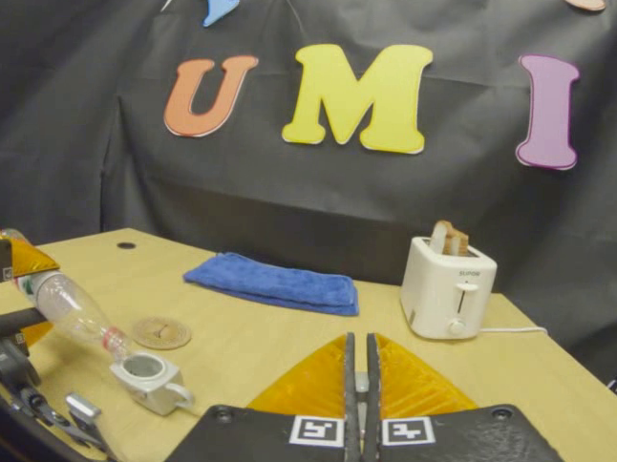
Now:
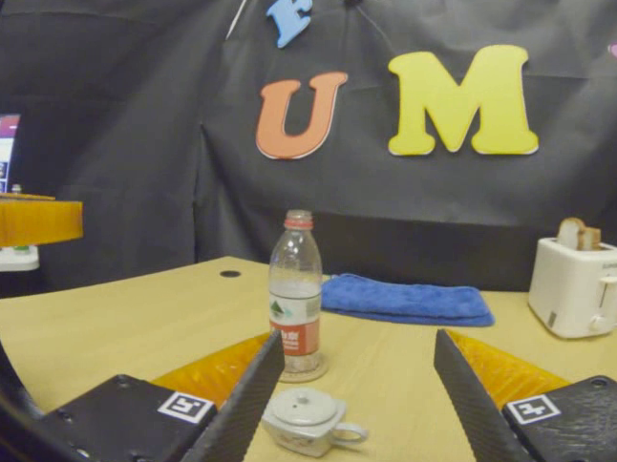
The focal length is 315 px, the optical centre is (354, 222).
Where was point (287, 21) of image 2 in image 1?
[219, 1]
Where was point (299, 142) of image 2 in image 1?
[202, 121]
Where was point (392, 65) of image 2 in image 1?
[299, 54]
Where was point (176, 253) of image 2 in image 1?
[82, 222]
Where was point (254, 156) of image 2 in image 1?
[160, 130]
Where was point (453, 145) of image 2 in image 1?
[341, 138]
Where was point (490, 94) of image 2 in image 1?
[386, 92]
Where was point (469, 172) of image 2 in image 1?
[354, 165]
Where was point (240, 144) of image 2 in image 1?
[149, 118]
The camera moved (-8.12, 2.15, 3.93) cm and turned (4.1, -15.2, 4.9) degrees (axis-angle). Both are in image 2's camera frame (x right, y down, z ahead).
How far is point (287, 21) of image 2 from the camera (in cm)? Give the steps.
In image 1: (219, 1)
Lens distortion: too large to triangulate
Depth by eye ≈ 86.8 cm
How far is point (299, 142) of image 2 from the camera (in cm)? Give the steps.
In image 1: (202, 121)
Lens distortion: too large to triangulate
Depth by eye ≈ 86.7 cm
